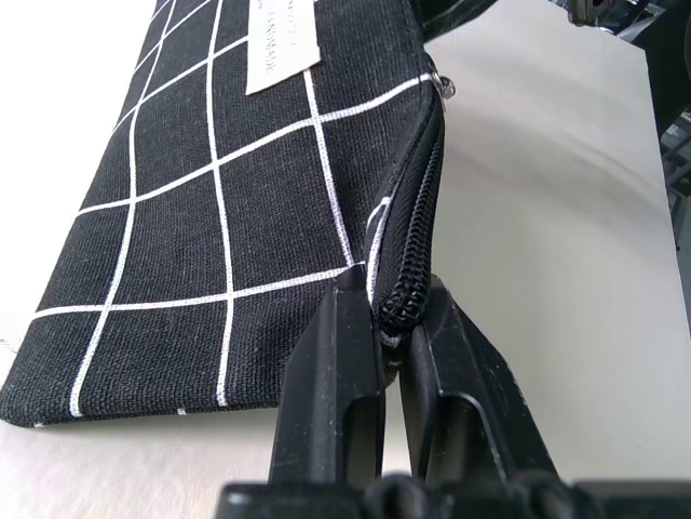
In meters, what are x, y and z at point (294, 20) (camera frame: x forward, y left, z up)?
(0.150, 0.018, 0.085)

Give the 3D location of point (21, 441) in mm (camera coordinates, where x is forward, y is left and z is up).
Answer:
(116, 90, -50)

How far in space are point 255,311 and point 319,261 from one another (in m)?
0.02

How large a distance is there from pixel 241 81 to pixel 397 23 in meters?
0.06

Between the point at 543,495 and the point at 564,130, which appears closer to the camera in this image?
the point at 543,495

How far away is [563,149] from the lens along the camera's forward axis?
287 millimetres

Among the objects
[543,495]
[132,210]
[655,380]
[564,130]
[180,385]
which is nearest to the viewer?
[543,495]

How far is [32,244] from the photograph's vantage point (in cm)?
14.5

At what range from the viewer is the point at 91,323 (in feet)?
0.42

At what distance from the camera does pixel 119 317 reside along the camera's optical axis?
0.424 feet

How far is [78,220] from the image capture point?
0.15 meters

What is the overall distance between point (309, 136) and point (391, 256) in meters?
0.06

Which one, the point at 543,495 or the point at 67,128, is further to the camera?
the point at 67,128

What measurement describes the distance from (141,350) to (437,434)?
0.304 feet

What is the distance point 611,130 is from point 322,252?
31.7 cm

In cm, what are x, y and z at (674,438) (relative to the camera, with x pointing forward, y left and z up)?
(17.6, -13.7, -7.5)

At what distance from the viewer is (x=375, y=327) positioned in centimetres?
7.3

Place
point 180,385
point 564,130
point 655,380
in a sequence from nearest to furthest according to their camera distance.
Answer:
point 180,385, point 655,380, point 564,130

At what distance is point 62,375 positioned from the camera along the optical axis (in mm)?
122

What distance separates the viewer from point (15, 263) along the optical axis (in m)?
0.14

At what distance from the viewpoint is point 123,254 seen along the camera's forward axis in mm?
141

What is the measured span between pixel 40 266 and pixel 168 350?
0.06 metres

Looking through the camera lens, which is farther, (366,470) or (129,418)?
(129,418)
